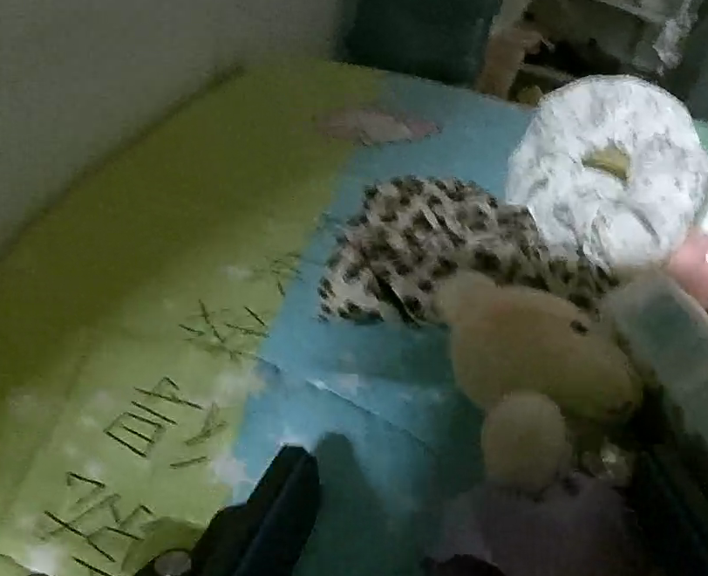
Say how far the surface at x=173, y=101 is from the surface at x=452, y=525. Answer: 31.4 centimetres.
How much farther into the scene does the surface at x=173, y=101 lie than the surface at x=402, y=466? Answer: 18.9 centimetres.
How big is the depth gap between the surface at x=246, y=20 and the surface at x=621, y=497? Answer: 32.1 centimetres.
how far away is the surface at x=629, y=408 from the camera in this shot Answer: 11.0 centimetres.
